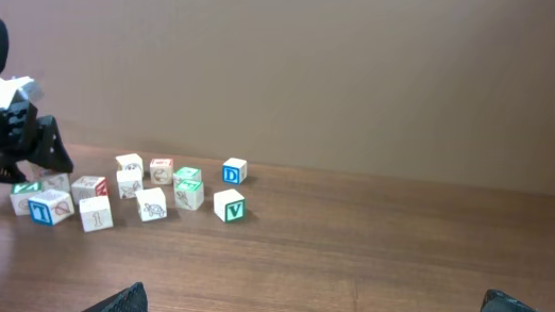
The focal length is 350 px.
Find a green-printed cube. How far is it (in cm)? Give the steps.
Pixel: (190, 189)
Edges: (174, 194), (203, 194)
Apparent span = 203 - 174 = 29 px
Actual span: about 3.7 cm
Distance from the camera = focal length * actual span / apparent span = 350 * 3.7 / 29 = 44.7 cm
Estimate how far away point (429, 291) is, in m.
0.373
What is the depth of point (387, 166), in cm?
63.3
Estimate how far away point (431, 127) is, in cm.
59.9
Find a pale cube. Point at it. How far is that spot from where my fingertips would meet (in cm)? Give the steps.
Where the fingertips would meet: at (312, 305), depth: about 9.5 cm
Pale cube: at (94, 207), depth: about 39.6 cm
Forward = object depth - fingertip depth = 39.6 - 9.5 = 30.1 cm
Right of the fingertips: about -25.4 cm
Down from the fingertips: about -0.2 cm
Distance = sqrt(forward^2 + right^2 + down^2) = sqrt(30.1^2 + (-25.4)^2 + (-0.2)^2) = 39.4 cm
